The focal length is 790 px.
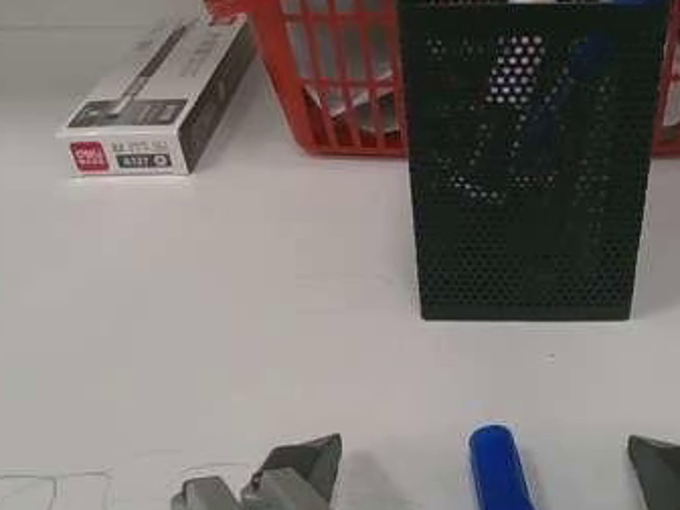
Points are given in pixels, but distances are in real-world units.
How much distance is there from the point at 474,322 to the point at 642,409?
6.4 centimetres

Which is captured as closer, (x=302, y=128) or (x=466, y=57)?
(x=466, y=57)

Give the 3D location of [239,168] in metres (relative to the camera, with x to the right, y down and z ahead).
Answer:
(-0.044, -0.039, 0.373)

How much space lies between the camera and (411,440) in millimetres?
232

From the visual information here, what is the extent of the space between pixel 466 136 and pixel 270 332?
0.326ft

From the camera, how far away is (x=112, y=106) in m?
0.39

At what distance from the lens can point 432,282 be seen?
263 mm

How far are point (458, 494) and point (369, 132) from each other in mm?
187

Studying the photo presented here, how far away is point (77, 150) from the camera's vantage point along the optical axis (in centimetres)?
37.7

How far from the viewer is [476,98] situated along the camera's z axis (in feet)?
0.72

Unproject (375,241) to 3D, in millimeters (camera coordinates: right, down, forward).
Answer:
(15, -5, 315)

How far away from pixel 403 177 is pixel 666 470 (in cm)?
19.9

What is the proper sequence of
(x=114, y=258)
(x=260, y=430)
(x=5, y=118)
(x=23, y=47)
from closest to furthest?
(x=260, y=430)
(x=114, y=258)
(x=5, y=118)
(x=23, y=47)

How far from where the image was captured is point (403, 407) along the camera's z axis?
243 millimetres

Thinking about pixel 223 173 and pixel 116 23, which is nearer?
pixel 223 173

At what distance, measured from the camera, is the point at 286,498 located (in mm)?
143

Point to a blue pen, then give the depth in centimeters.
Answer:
(498,478), 20.0 centimeters

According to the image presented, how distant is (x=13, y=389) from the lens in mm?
274
